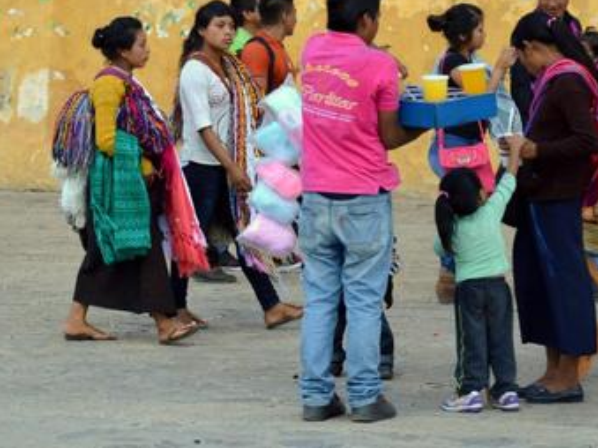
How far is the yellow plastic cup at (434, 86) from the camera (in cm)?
1198.0
